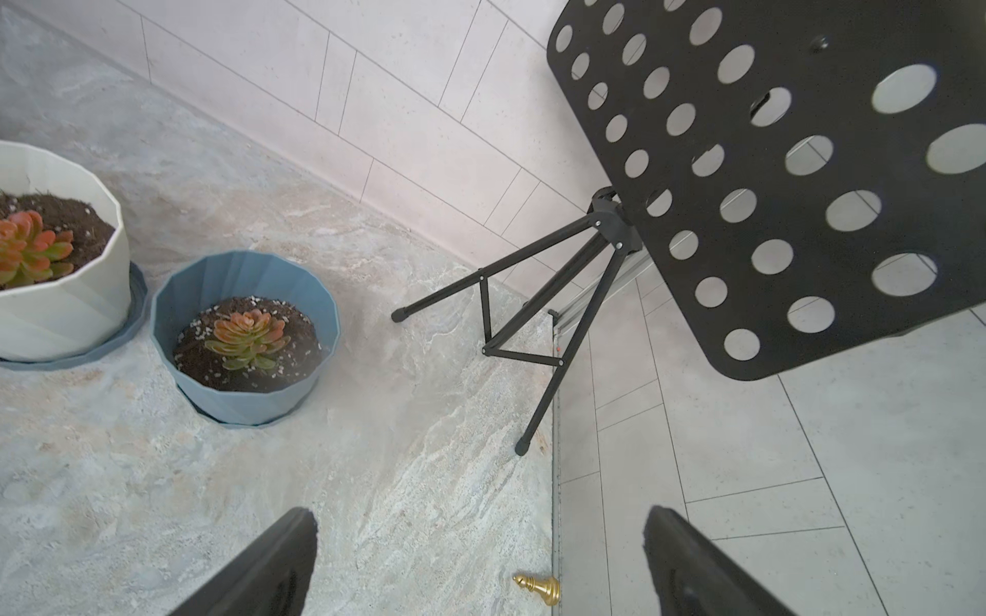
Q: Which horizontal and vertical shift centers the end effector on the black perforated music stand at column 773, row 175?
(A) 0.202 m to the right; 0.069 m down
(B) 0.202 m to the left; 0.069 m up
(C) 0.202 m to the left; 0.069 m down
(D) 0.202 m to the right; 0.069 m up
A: D
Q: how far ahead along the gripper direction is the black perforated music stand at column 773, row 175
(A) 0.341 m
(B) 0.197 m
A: B
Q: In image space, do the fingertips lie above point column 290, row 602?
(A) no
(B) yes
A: B
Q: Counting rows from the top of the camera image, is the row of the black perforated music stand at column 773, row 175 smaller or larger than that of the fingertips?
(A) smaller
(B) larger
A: A
